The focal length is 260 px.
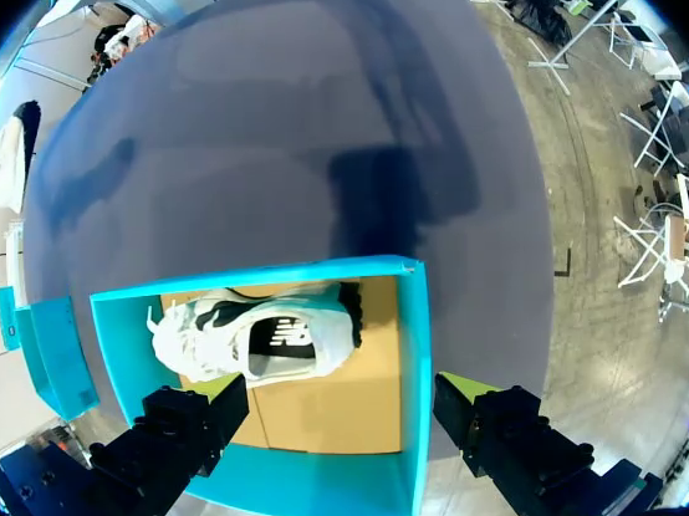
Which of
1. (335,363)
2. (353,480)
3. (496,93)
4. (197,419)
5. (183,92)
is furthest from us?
(183,92)

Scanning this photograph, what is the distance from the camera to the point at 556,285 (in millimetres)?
987

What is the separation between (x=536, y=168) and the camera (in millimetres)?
289

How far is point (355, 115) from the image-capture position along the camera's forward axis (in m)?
0.311

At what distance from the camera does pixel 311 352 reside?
267 millimetres

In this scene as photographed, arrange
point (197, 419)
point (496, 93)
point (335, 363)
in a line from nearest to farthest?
point (197, 419), point (335, 363), point (496, 93)

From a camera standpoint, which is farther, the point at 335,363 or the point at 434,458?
the point at 434,458

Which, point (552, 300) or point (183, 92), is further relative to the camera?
point (183, 92)

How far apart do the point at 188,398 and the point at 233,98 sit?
409 millimetres

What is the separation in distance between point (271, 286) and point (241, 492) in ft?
0.971

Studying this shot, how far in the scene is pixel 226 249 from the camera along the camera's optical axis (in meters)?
0.332

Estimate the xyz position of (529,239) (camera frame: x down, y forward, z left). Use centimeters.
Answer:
(-3.0, 29.4, -25.1)

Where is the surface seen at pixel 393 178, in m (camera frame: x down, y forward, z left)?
(-0.098, 0.310, -0.060)

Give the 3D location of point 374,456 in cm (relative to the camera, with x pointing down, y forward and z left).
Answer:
(29.6, 30.9, -4.7)

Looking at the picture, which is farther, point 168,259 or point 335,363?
point 168,259

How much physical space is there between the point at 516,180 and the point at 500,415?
33.8 centimetres

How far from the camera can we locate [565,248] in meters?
0.975

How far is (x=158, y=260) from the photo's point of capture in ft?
1.132

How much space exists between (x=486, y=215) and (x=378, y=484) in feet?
1.252

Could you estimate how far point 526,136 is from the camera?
0.947ft

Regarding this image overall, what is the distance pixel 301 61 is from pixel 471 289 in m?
0.406

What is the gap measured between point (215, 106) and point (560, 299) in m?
1.510

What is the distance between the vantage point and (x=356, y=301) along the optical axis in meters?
0.312
